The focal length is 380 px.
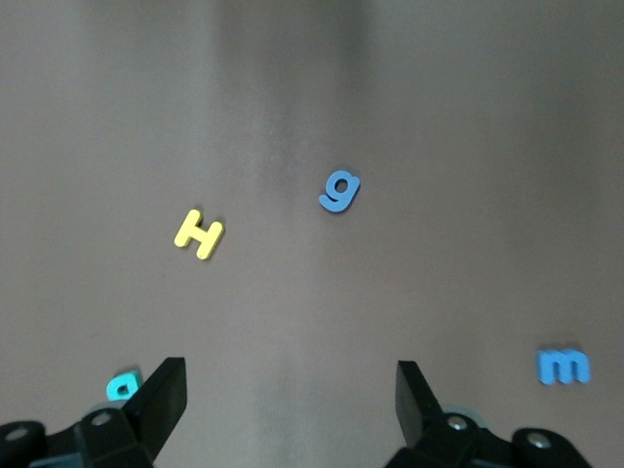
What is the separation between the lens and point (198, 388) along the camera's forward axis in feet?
0.993

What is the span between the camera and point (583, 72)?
29.8cm

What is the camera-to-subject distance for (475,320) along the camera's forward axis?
0.299 metres

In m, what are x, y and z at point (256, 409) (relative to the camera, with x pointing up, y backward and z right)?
(-0.137, -0.302, -0.047)

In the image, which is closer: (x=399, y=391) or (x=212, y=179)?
(x=399, y=391)

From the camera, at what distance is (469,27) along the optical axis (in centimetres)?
30.1

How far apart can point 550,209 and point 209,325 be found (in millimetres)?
287

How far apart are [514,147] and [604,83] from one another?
0.087 m

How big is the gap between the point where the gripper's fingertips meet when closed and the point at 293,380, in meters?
0.146

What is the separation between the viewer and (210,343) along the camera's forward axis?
303 millimetres

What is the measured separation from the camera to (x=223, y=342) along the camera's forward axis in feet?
0.992

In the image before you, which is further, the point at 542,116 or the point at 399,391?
the point at 542,116

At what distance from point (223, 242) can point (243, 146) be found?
3.09 inches

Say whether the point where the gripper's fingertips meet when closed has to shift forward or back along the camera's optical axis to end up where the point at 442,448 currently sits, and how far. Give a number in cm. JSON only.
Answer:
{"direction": "back", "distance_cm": 6.9}

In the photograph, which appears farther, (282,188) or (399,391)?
(282,188)

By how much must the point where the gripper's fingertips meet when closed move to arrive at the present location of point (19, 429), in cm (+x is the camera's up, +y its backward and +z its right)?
(1.2, 6.6, -6.7)

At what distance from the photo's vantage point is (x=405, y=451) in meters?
0.087

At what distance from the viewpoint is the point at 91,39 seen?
0.307 meters

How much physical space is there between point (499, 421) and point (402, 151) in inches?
9.00

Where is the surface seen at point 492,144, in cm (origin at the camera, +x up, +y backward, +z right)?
(7.5, -30.0, 14.2)

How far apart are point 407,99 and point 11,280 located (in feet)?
1.158

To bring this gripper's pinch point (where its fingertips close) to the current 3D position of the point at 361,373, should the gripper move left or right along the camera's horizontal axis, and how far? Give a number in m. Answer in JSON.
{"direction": "right", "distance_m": 0.047}

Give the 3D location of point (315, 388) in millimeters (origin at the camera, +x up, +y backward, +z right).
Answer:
(-120, -301, 0)

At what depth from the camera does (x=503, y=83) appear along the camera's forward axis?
0.300 m

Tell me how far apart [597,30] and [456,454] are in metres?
0.355
